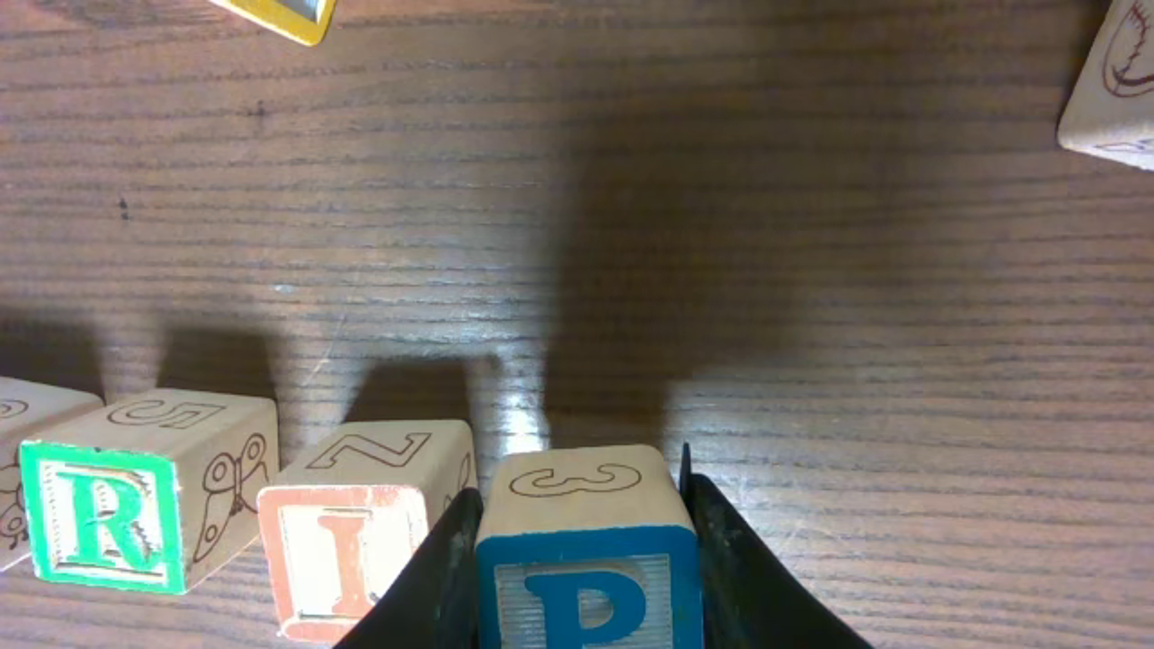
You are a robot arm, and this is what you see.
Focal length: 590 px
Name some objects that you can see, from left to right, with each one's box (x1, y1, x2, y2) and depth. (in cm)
- wooden block: [22, 389, 278, 593]; 10.0 cm
- green letter block: [22, 442, 186, 593]; 10.2 cm
- wooden block: [260, 420, 476, 642]; 9.8 cm
- wooden block: [476, 445, 703, 649]; 7.6 cm

